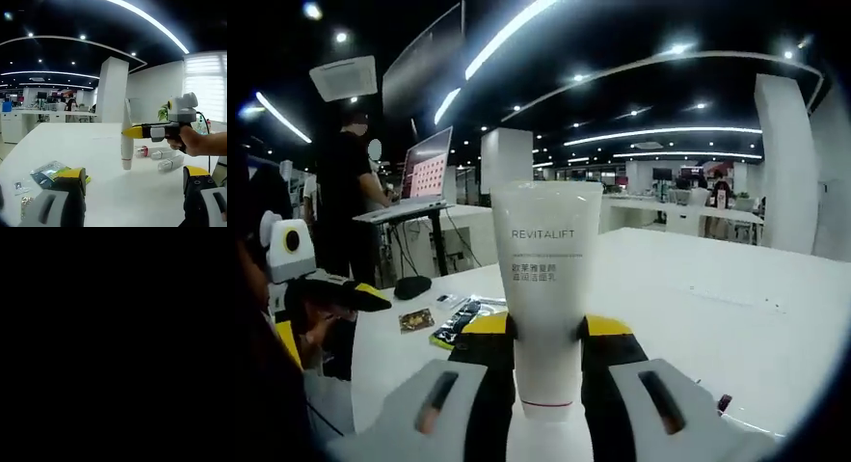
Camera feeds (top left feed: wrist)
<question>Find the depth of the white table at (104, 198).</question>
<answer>160 mm.</answer>
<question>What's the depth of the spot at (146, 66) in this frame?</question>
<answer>3424 mm.</answer>
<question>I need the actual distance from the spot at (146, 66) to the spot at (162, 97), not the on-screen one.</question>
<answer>1442 mm.</answer>
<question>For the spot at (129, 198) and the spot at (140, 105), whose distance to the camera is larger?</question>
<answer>The spot at (140, 105).</answer>
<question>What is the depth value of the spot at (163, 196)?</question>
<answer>152 mm.</answer>
